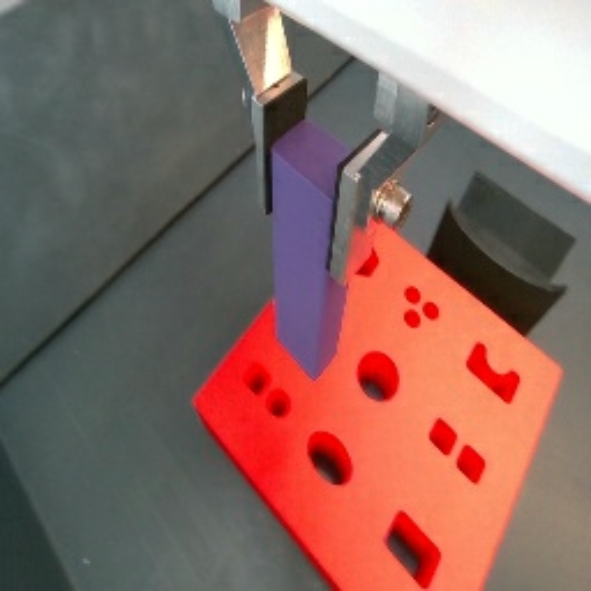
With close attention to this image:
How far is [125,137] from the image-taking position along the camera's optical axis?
1.299 ft

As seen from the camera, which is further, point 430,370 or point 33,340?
point 33,340

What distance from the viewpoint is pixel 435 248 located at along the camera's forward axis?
0.39 metres

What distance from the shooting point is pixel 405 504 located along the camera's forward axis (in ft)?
0.88

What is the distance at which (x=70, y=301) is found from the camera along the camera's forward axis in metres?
0.38

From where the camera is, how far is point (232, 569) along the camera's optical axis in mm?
293

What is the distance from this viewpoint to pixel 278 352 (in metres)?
0.32

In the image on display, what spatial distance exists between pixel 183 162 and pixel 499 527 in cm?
41.2

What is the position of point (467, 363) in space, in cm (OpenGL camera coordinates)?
(16.9, -4.6, -33.9)

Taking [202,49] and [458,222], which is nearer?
[458,222]

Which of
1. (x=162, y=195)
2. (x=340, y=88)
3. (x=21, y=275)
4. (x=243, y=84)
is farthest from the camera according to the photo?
(x=340, y=88)

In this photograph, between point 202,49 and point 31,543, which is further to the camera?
point 202,49

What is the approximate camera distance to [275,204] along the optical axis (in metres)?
0.15

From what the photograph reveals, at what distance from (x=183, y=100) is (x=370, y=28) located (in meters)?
0.40

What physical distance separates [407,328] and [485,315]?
0.251 feet

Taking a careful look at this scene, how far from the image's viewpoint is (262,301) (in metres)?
0.39

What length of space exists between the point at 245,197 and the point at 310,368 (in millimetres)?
290

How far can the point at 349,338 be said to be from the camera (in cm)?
32.3

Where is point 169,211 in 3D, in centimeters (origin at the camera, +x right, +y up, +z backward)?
(-14.1, 7.7, -42.9)

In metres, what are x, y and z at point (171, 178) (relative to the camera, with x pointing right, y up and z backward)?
(-0.138, 0.106, -0.427)

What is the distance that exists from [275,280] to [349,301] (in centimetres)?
16.6

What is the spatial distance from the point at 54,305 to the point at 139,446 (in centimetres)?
14.7

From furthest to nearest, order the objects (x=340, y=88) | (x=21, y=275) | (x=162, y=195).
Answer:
(x=340, y=88) → (x=162, y=195) → (x=21, y=275)
